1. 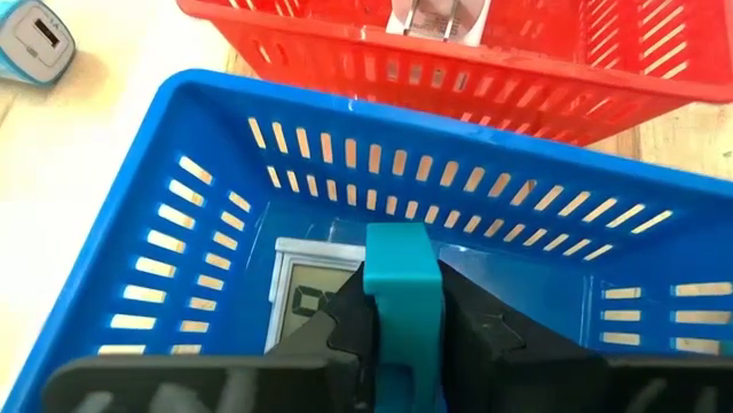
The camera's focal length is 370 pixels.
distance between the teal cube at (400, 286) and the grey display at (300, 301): 5.5cm
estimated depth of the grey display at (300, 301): 11.9cm
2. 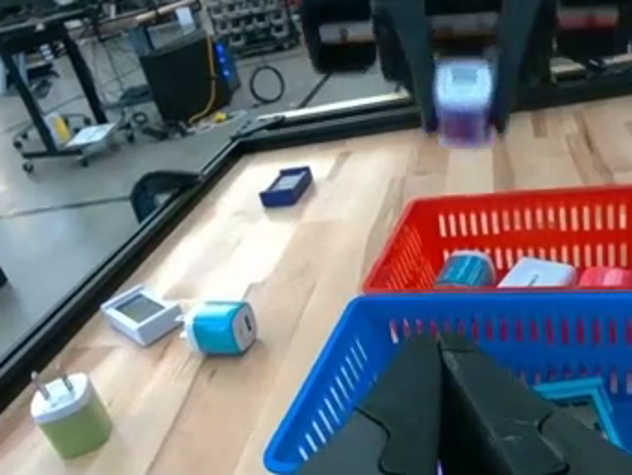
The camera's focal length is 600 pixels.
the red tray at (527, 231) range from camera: 36.9cm
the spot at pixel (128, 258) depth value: 55.5cm
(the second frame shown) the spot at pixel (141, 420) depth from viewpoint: 36.0cm
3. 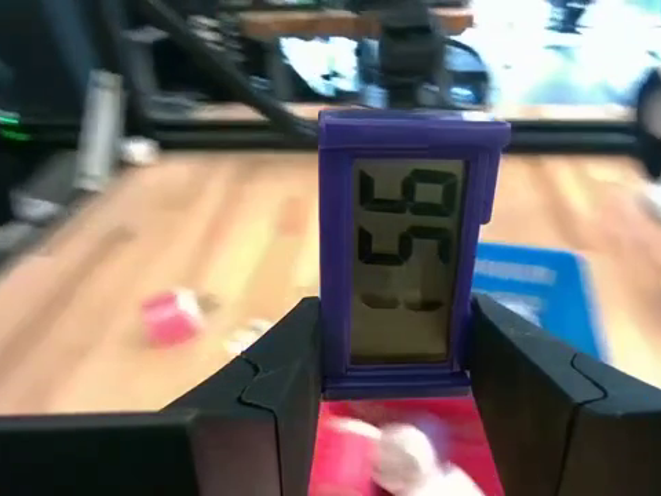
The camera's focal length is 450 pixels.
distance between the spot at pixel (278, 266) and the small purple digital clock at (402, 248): 32.7cm
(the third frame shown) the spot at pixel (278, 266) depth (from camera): 41.0cm
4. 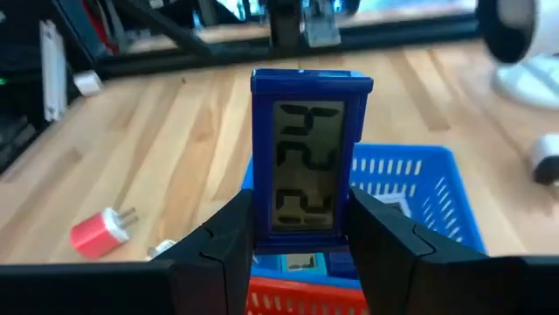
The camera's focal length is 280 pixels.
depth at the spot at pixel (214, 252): 6.3cm
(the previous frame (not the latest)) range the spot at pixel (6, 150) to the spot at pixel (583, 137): 81.1cm
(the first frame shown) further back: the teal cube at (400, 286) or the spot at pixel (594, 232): the spot at pixel (594, 232)
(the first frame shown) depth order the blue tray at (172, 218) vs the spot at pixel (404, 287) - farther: the blue tray at (172, 218)
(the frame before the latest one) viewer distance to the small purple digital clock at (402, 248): 8.9cm
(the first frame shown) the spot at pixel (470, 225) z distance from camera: 12.6cm
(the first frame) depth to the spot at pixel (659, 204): 9.2cm
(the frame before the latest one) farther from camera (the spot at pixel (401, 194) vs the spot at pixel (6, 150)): the spot at pixel (6, 150)
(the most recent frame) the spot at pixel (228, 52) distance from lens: 47.9cm
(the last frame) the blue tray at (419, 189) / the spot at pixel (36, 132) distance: 51.6cm
